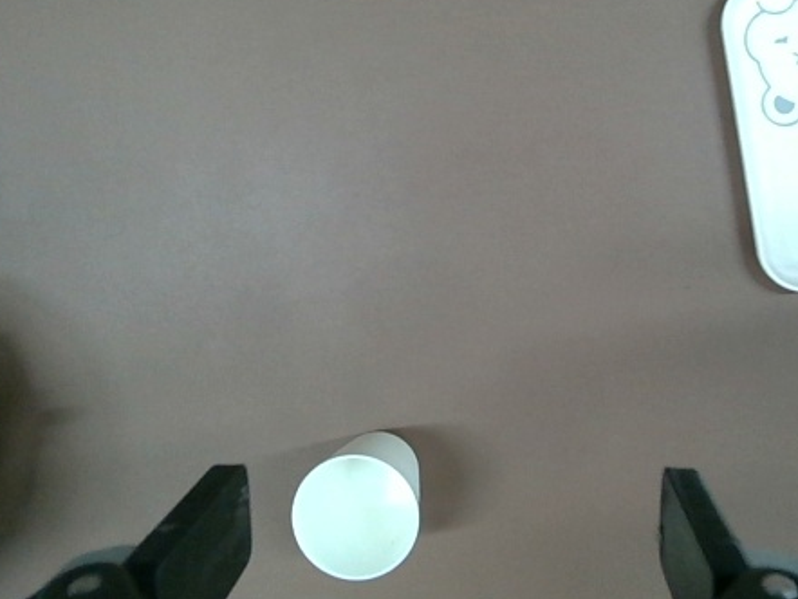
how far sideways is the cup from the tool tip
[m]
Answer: left by 0.077
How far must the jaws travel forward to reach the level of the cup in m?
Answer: 0.246
